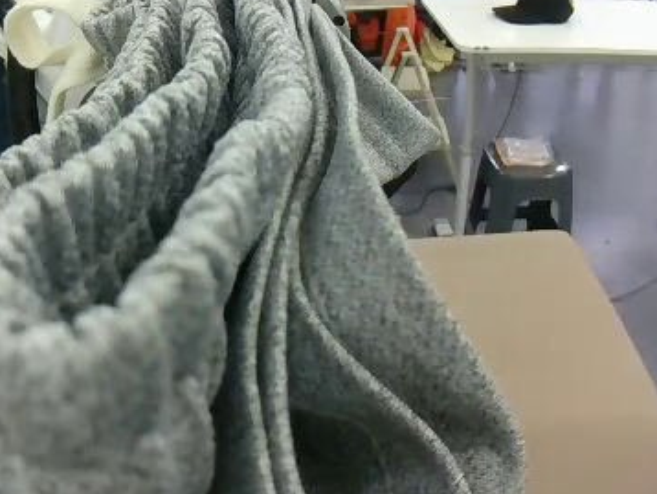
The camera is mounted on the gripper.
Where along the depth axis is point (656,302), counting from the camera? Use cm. Estimated at 205 cm.
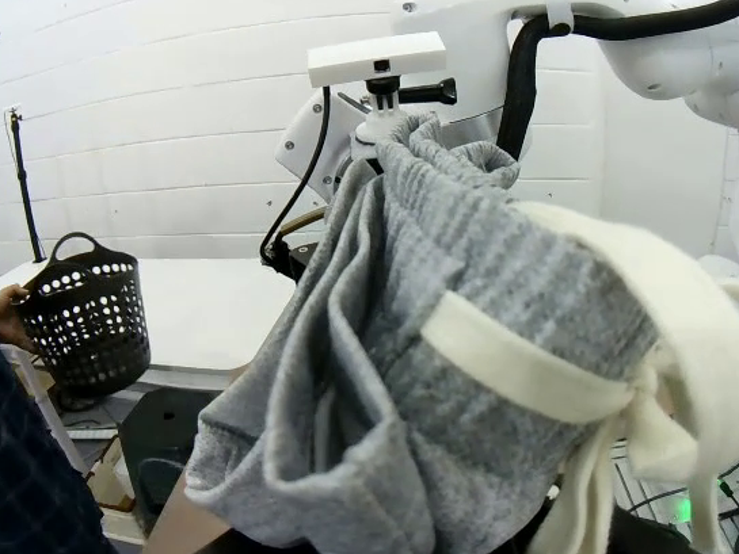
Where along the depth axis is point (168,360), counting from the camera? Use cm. Estimated at 89 cm.
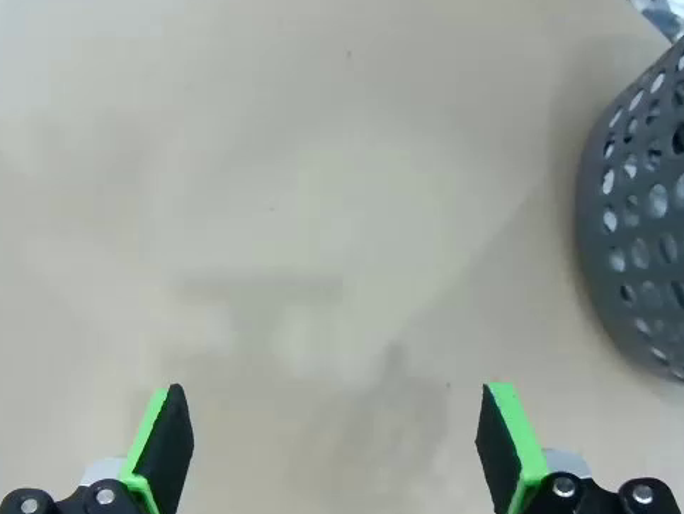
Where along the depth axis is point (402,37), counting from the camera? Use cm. Estimated at 28 cm.
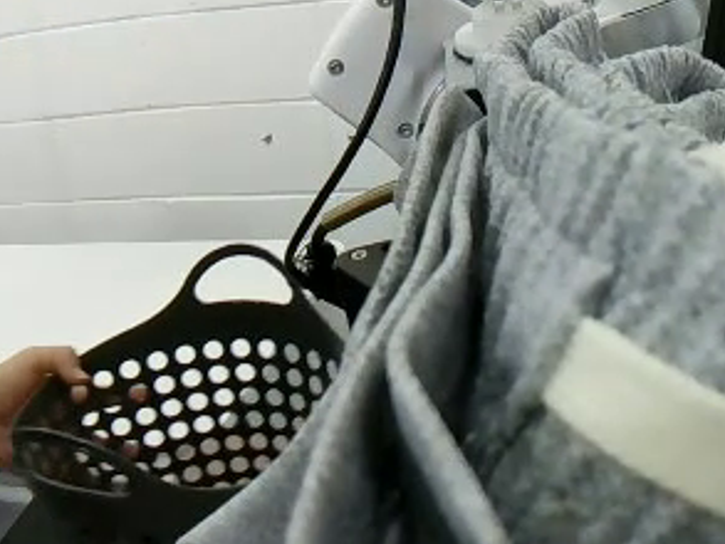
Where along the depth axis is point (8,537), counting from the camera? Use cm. Estimated at 119 cm.
